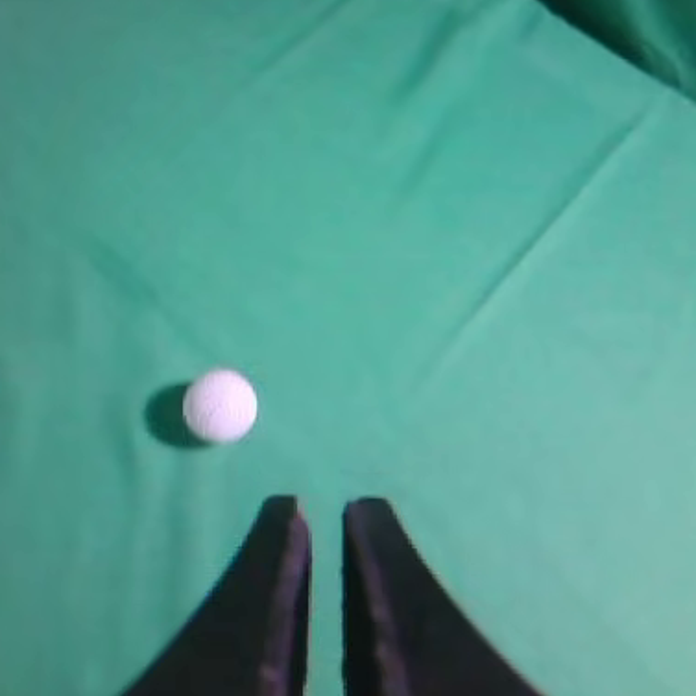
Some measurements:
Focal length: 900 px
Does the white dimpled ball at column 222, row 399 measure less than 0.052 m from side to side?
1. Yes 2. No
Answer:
1
